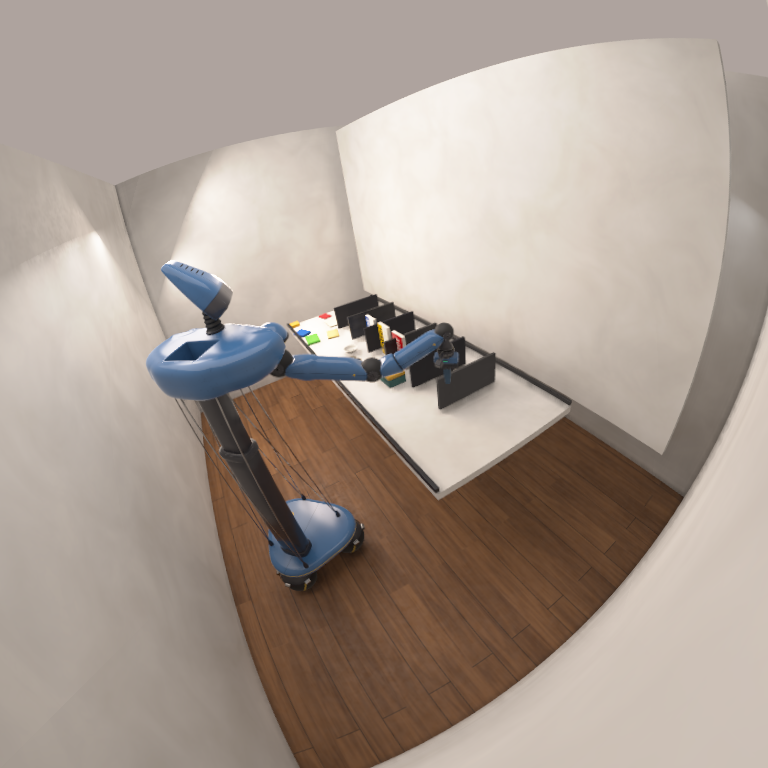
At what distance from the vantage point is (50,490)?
655mm

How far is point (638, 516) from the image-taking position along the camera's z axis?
1787 millimetres

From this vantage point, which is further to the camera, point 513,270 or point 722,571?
point 513,270

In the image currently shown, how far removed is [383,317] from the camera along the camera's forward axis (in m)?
2.577

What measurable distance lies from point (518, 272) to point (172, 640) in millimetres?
2356

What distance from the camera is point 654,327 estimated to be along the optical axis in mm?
1148

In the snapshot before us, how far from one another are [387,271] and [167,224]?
2203 millimetres

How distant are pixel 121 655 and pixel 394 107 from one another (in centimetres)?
318.0

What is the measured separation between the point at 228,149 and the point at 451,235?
2370 millimetres

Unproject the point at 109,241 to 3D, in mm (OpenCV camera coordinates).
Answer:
(-2048, -1063, 1885)

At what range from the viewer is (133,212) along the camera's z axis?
2412 millimetres

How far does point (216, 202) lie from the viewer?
9.167 feet

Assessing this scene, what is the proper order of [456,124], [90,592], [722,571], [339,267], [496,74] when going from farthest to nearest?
1. [339,267]
2. [456,124]
3. [496,74]
4. [90,592]
5. [722,571]

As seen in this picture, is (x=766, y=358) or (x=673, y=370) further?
(x=673, y=370)

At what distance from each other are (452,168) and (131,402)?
234.3 cm

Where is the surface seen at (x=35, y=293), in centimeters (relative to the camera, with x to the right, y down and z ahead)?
(-132.7, -34.5, 82.1)

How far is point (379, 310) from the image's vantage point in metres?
2.533

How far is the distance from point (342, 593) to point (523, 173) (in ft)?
8.149

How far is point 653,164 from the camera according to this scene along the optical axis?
33.05 inches

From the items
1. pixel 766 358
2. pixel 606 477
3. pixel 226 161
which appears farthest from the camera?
pixel 226 161

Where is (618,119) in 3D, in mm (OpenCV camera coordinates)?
(908, -1024, 855)

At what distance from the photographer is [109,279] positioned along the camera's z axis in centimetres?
176.6

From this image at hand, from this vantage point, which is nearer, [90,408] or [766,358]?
[766,358]
